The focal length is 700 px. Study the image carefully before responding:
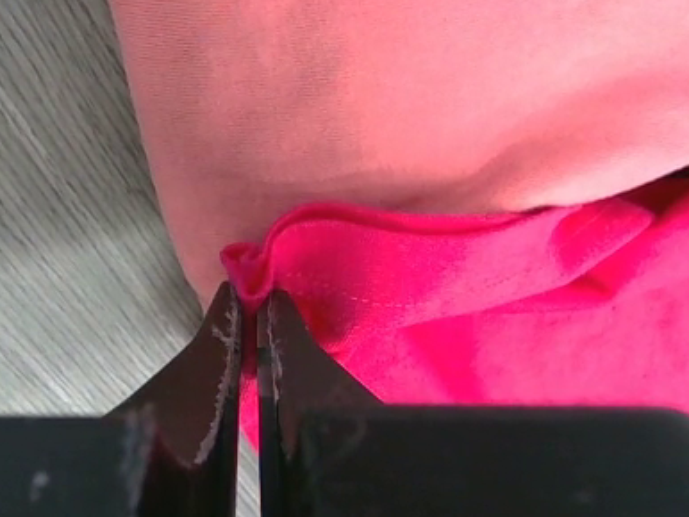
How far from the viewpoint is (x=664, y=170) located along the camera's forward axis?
193mm

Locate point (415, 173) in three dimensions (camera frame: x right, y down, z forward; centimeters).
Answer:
(1.6, -1.9, 16.1)

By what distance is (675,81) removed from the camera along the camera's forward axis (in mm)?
180

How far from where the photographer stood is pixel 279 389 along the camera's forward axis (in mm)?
91

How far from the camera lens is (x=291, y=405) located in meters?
0.085

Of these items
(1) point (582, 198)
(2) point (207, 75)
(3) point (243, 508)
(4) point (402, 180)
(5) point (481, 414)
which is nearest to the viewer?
(5) point (481, 414)

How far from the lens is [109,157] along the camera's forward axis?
0.147 meters

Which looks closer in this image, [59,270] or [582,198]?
[59,270]

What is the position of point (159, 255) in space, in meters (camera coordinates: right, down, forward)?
(-0.044, -0.001, 0.164)

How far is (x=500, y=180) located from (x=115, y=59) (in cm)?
9.3

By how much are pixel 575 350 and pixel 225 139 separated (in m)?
0.180

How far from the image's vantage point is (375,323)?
0.174 m

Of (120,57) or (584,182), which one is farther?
(584,182)

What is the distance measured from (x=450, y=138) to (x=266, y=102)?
0.044m

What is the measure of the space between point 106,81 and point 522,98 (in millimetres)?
92

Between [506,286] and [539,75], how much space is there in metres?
0.055

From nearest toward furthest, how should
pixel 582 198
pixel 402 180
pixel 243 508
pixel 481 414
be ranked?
1. pixel 481 414
2. pixel 243 508
3. pixel 402 180
4. pixel 582 198

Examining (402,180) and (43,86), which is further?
(402,180)

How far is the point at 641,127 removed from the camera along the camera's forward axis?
18.2 centimetres

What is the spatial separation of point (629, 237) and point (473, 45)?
0.079 m

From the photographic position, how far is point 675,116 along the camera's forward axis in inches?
7.30

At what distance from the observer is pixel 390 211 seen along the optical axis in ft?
0.546

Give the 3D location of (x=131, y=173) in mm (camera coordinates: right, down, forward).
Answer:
(-48, -19, 152)
